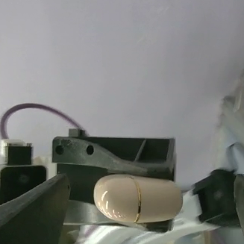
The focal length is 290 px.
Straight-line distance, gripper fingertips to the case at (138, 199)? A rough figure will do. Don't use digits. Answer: one centimetre
